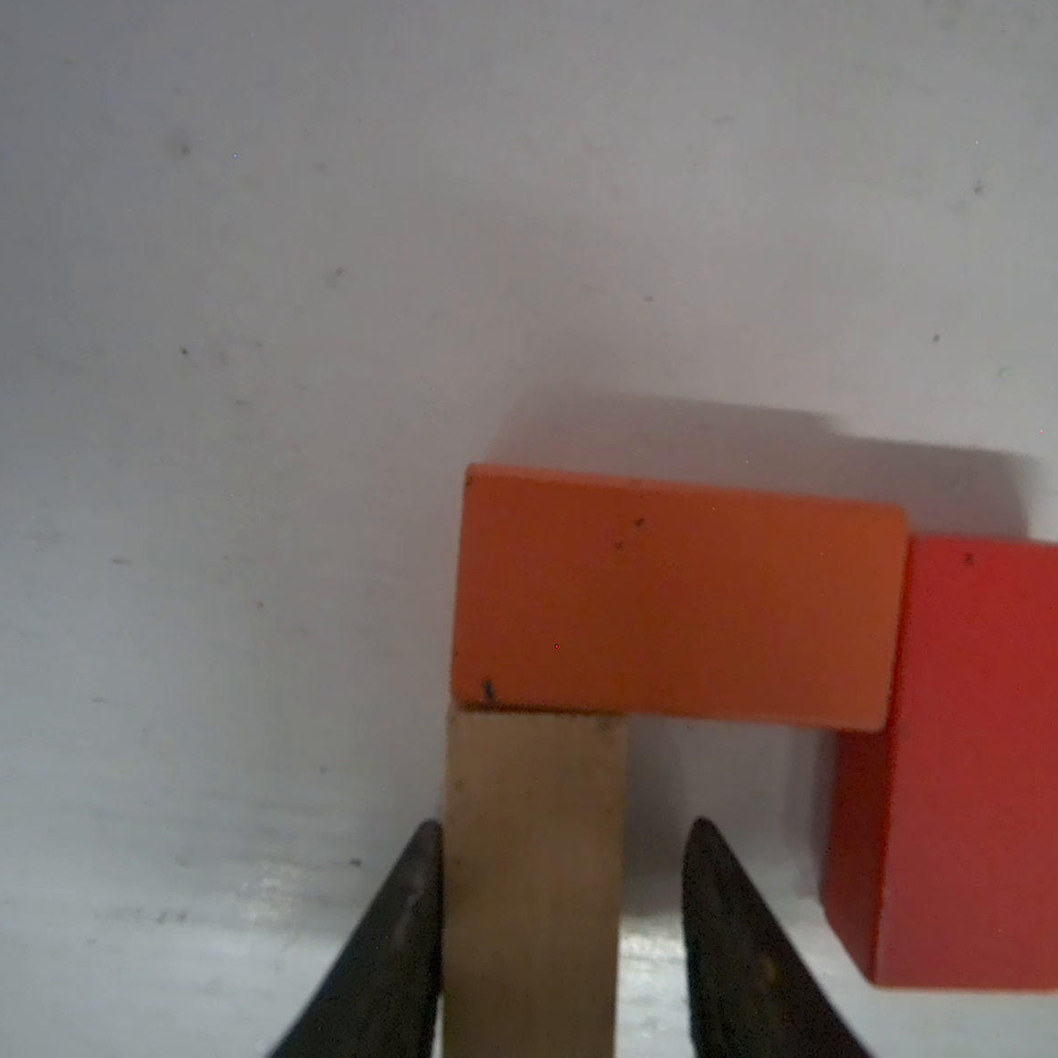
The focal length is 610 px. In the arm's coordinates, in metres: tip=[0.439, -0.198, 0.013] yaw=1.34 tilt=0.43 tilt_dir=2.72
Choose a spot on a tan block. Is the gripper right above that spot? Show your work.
Tan block: pixel (531, 876)
Spot straight below the gripper: (563, 848)
Error right in the image ≈ -0.005 m
Error up in the image ≈ 0.005 m (measured in the arm's xy plane; from this camera angle, the point appears below the landing spot)
Image right, in the arm's axes = (cos(yaw), sin(yaw)) = (cos(1.34), sin(1.34)) = (0.229, 0.973)
Image up, in the arm's axes = (-sin(yaw), cos(yaw)) = (-0.973, 0.229)
Move = error right × image right + error up × image up = -0.005 × (0.229, 0.973) + 0.005 × (-0.973, 0.229) = (-0.006, -0.004) m
New position = tip + move = (0.439, -0.198) + (-0.006, -0.004) = (0.433, -0.202) m
Distance to move = √((-0.006)² + (-0.004)²) = 0.007 m
Lined up (within 0.02 m)? 0.007 < 0.02, so yes
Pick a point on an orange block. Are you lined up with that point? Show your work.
Orange block: pixel (676, 598)
Spot straight below the gripper: (563, 848)
Error right in the image ≈ 0.013 m
Error up in the image ≈ 0.040 m
Image right, in the arm's axes = (cos(yaw), sin(yaw)) = (cos(1.34), sin(1.34)) = (0.229, 0.973)
Image up, in the arm's axes = (-sin(yaw), cos(yaw)) = (-0.973, 0.229)
Move = error right × image right + error up × image up = 0.013 × (0.229, 0.973) + 0.040 × (-0.973, 0.229) = (-0.036, 0.022) m
New position = tip + move = (0.439, -0.198) + (-0.036, 0.022) = (0.403, -0.176) m
Distance to move = √((-0.036)² + 0.022²) = 0.042 m
Lined up (within 0.02 m)? 0.042 ≥ 0.02, so no
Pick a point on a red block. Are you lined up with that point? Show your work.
Red block: pixel (978, 770)
Spot straight below the gripper: (563, 848)
Error right in the image ≈ 0.055 m
Error up in the image ≈ 0.017 m
Image right, in the arm's axes = (cos(yaw), sin(yaw)) = (cos(1.34), sin(1.34)) = (0.229, 0.973)
Image up, in the arm's axes = (-sin(yaw), cos(yaw)) = (-0.973, 0.229)
Move = error right × image right + error up × image up = 0.055 × (0.229, 0.973) + 0.017 × (-0.973, 0.229) = (-0.004, 0.057) m
New position = tip + move = (0.439, -0.198) + (-0.004, 0.057) = (0.435, -0.141) m
Distance to move = √((-0.004)² + 0.057²) = 0.057 m
Lined up (within 0.02 m)? 0.057 ≥ 0.02, so no
